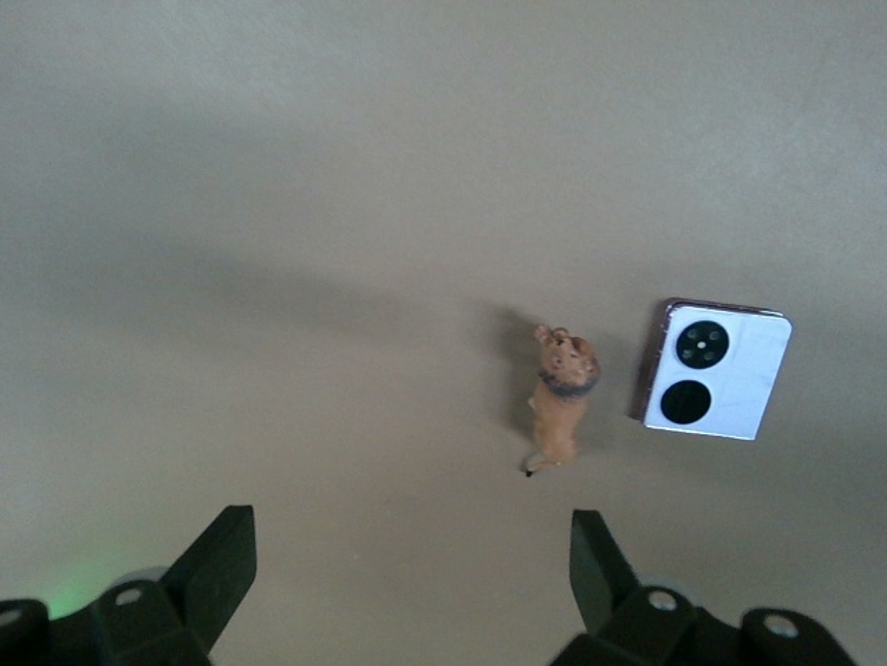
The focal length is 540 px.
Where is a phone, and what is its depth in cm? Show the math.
Pixel: (718, 353)
Endpoints: (705, 433), (728, 306)
Apparent size = √((728 - 705)² + (433 - 306)²) = 129 px
Real size ≈ 8.5 cm
Distance from the camera = focal length × real size / apparent size = 540 × 8.5 / 129 = 35.6 cm
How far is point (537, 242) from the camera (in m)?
0.333
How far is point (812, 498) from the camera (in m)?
0.377
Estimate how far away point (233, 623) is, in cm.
46.8
